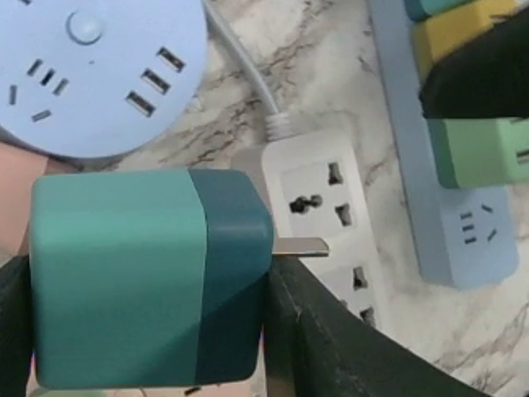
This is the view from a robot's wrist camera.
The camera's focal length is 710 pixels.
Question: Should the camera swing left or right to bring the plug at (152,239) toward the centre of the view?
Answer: left

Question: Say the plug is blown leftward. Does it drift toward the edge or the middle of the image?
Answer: the edge

